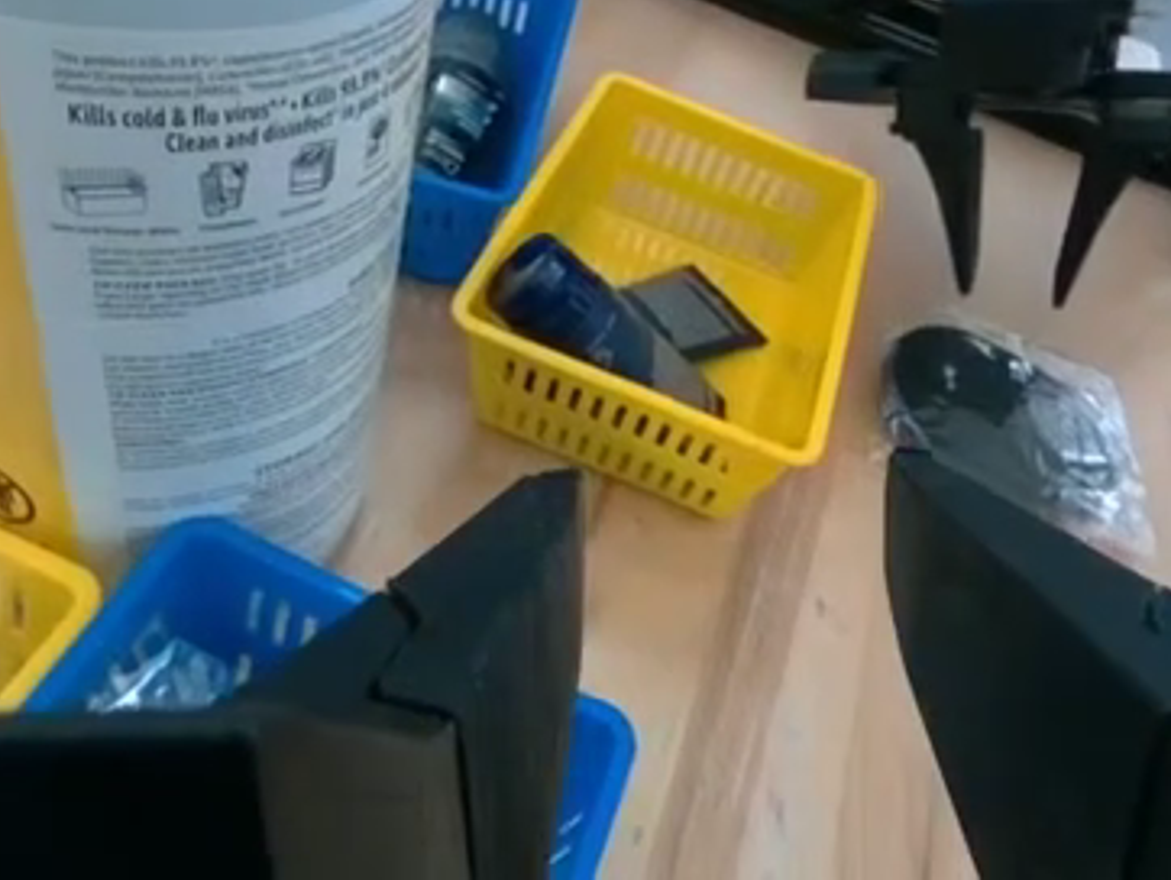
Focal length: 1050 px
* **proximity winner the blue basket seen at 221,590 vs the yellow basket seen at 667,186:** blue basket
